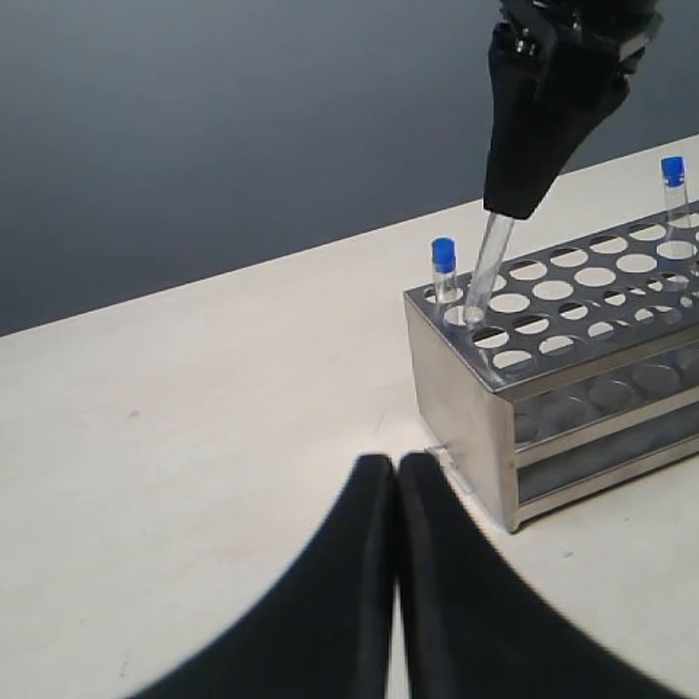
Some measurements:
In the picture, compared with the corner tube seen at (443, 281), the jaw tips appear lower.
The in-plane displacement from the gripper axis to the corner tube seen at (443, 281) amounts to 1.1 inches to the right and 1.8 inches down.
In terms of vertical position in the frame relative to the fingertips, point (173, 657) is further down.
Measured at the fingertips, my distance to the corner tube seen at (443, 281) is 10.7 inches.
